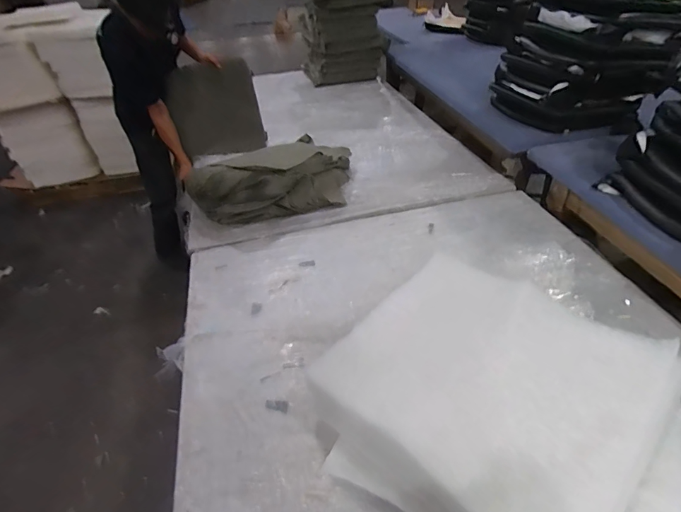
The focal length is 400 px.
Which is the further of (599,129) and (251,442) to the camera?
(599,129)

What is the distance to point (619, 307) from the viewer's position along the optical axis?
1.044m

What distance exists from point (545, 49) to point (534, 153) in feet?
1.284

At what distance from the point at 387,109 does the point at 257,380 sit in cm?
173.3

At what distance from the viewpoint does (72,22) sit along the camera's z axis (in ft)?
6.941

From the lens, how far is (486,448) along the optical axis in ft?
2.146

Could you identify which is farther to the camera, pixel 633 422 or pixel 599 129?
pixel 599 129

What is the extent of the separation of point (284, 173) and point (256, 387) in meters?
0.745

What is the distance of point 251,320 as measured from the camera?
105.9 cm

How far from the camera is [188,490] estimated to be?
747 mm

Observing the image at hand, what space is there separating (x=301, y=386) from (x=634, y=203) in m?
1.050

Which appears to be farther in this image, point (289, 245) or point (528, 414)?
point (289, 245)

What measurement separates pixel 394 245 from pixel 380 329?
1.515ft

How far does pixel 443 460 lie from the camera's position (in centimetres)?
64.0

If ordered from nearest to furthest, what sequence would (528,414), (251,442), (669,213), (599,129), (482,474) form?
(482,474), (528,414), (251,442), (669,213), (599,129)

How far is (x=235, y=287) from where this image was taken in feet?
3.766

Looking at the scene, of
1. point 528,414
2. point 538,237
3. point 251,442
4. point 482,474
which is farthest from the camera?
point 538,237

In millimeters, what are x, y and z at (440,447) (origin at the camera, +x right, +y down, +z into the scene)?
(163, 312, 655)

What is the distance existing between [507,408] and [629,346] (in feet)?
0.957

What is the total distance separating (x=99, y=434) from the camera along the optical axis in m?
1.386

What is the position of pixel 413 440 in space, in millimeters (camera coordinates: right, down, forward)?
(120, 303, 661)

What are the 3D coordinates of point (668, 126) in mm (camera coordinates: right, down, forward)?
(875, -344, 1070)

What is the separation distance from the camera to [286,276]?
1.188m
